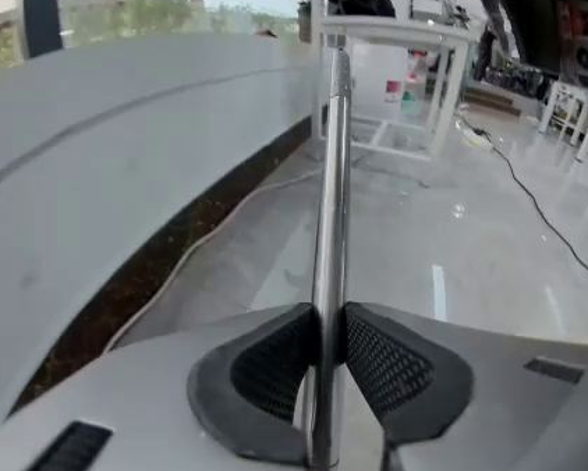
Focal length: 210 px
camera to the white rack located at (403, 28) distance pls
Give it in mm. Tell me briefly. 340mm, roughly.
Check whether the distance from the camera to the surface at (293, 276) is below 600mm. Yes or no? yes
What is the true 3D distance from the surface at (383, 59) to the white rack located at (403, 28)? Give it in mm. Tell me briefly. About 646mm, straight-line.
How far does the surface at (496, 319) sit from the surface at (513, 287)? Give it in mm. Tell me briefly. Roughly 112mm in a straight line.
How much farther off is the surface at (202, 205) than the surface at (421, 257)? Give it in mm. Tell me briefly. Something like 72mm.
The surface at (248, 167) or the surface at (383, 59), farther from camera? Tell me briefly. The more distant is the surface at (383, 59).
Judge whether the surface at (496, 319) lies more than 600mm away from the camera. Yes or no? no
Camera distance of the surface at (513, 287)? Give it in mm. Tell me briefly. The depth is 322mm.
